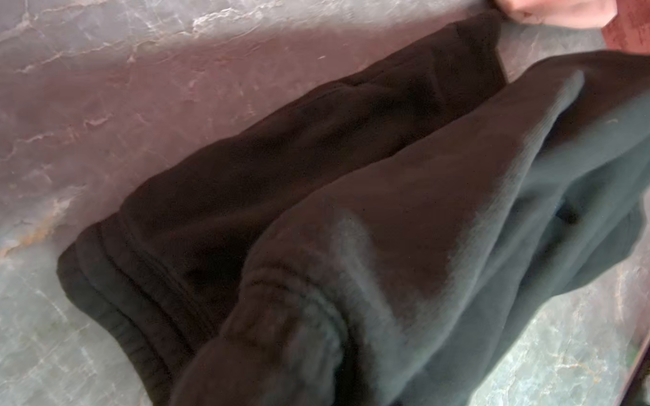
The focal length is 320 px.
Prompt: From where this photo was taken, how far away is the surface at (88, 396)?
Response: Somewhere near 184 mm.

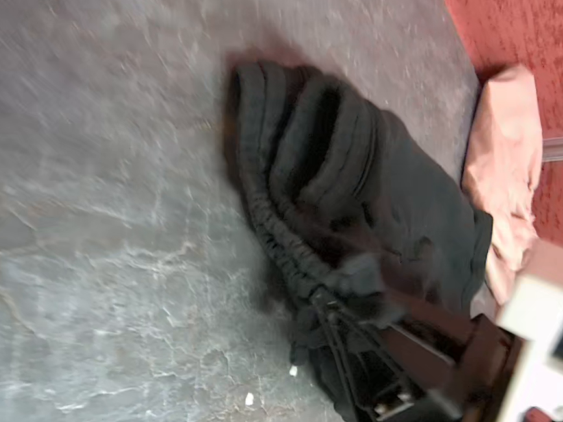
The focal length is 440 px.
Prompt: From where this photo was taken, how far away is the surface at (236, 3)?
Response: Somewhere near 280 mm.

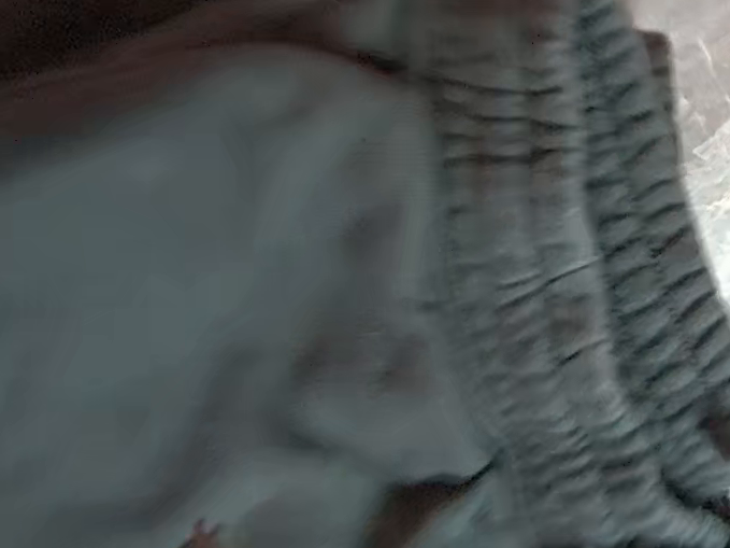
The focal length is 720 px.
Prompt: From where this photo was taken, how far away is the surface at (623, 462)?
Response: Somewhere near 186 mm.

